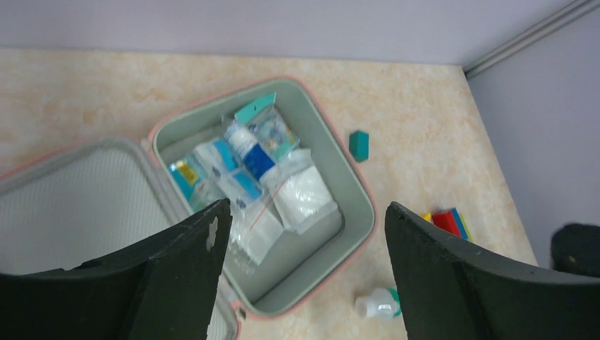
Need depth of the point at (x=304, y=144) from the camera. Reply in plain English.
48.0 cm.
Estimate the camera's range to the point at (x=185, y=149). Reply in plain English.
Maybe 40.2 cm.
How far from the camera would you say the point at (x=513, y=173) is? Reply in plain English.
It's about 80.8 cm away.
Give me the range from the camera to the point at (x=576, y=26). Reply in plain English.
The camera is 65.8 cm from the point at (x=576, y=26).
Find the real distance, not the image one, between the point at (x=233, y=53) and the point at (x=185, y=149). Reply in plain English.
Just about 18.0 cm.
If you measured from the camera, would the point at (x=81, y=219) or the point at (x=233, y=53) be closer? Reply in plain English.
The point at (x=81, y=219) is the nearer one.
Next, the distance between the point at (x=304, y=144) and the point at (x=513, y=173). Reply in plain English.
Roughly 64.7 cm.
